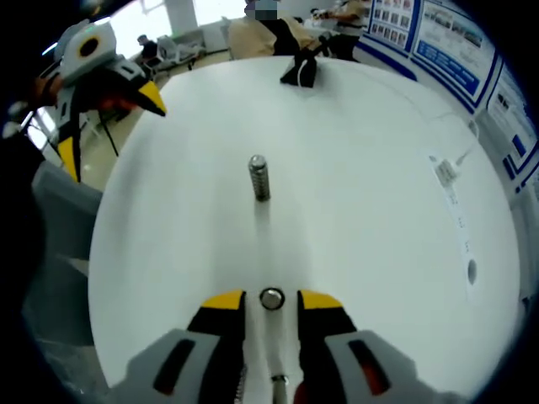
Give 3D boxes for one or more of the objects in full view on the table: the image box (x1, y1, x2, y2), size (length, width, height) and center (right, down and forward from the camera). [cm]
- metal bolt: [248, 155, 270, 202], [1.4, 1.0, 5.8], [-0.8, -1.8, 16.0] cm

